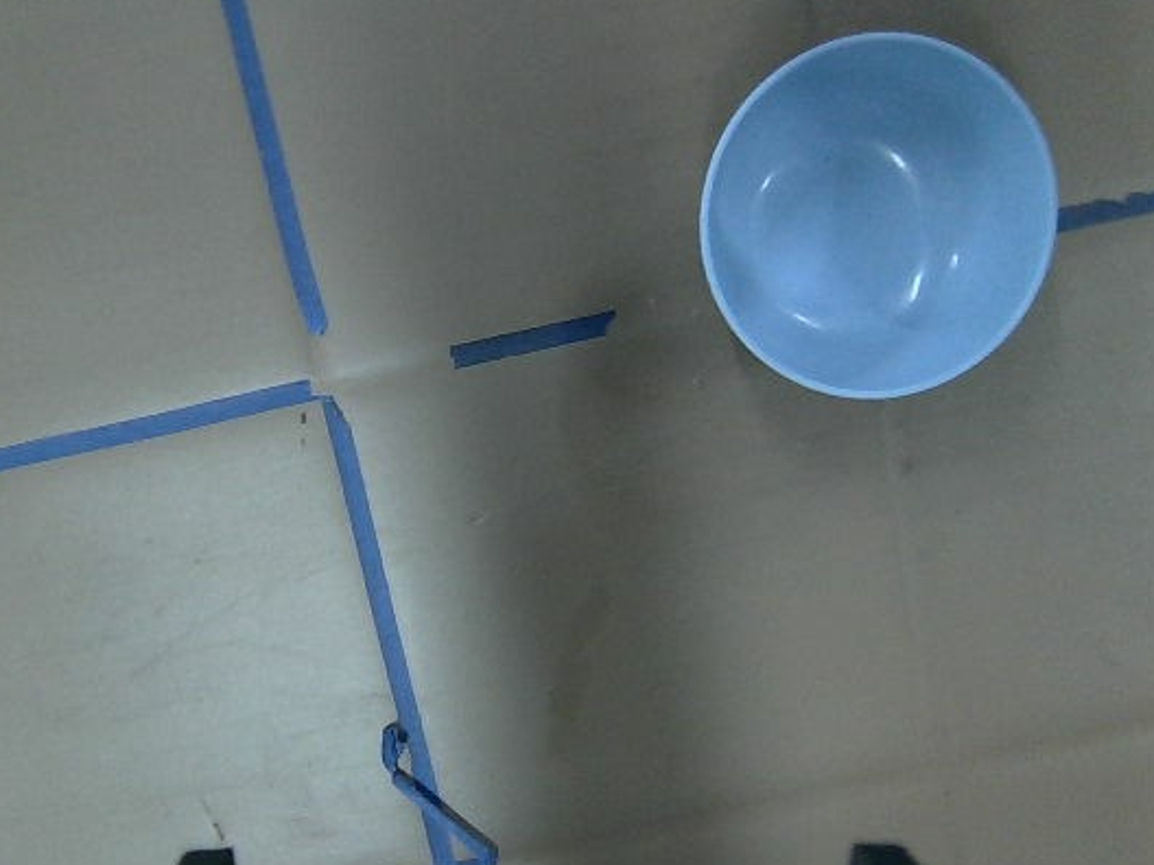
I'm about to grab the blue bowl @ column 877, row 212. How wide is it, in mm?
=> approx. 133 millimeters
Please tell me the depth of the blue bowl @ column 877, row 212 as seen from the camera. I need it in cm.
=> approx. 42.6 centimeters
